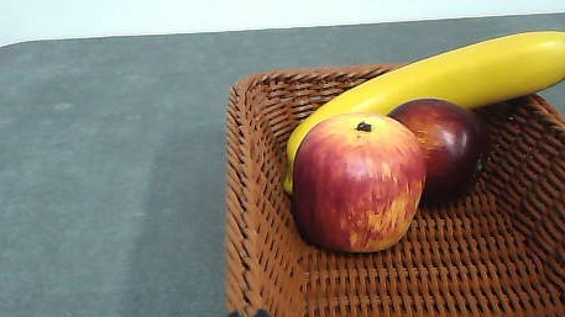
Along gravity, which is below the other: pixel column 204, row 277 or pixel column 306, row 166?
The one that's lower is pixel column 204, row 277.

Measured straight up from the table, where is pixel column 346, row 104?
Pixel column 346, row 104 is 5.9 centimeters above the table.

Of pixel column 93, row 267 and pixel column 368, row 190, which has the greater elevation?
Of pixel column 93, row 267 and pixel column 368, row 190, pixel column 368, row 190 is higher.

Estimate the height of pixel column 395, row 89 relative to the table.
Measured up from the table, pixel column 395, row 89 is at 6.8 centimeters.

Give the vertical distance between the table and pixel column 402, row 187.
Relative to the table, the height of pixel column 402, row 187 is 5.7 centimeters.

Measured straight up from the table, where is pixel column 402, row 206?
Relative to the table, the height of pixel column 402, row 206 is 4.6 centimeters.

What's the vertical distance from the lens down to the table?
The camera is 21.2 centimeters above the table.

